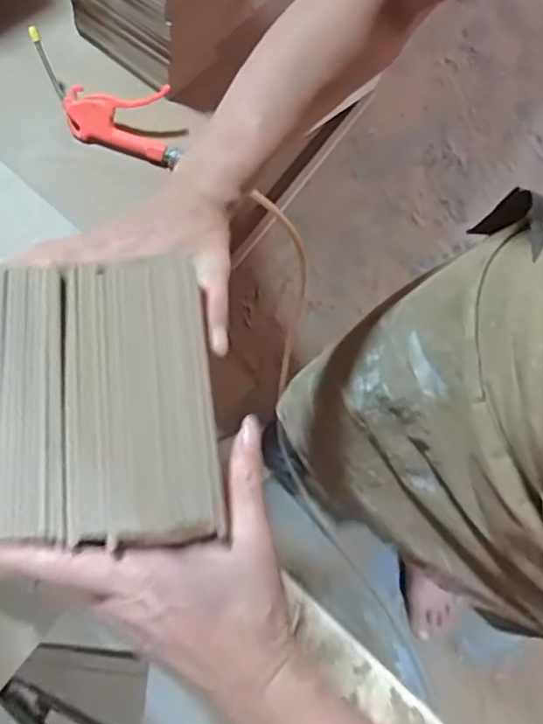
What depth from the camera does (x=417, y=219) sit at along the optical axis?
153.1cm

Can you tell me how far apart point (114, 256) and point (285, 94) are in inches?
6.93

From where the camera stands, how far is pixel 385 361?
2.218 ft

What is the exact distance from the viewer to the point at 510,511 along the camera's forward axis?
581mm

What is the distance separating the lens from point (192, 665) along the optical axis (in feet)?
1.191

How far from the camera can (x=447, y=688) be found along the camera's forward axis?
4.716 feet

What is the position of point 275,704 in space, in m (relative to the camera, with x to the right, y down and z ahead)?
(-0.003, 0.165, 0.359)

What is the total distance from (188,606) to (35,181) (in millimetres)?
464

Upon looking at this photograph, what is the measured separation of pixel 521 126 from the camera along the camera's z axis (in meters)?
1.695

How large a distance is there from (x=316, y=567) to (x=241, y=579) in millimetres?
1021

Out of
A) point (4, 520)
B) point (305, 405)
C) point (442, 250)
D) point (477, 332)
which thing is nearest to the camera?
point (4, 520)

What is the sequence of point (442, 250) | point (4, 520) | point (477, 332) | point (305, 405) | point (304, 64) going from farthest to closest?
point (442, 250) > point (305, 405) > point (477, 332) > point (304, 64) > point (4, 520)

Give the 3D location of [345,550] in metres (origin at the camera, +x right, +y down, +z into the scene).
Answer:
(0.133, 0.352, 1.366)

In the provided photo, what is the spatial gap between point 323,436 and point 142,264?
1.692 feet

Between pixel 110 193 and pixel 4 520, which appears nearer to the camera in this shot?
pixel 4 520

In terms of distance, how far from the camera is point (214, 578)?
0.369 m

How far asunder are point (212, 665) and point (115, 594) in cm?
6.1

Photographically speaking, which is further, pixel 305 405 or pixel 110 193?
pixel 305 405

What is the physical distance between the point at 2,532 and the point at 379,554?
1.119 m

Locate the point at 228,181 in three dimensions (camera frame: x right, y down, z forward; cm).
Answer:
(-3.1, -13.6, 43.4)

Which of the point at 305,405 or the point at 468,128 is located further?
the point at 468,128

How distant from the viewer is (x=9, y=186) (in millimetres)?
488

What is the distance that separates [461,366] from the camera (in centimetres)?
57.4
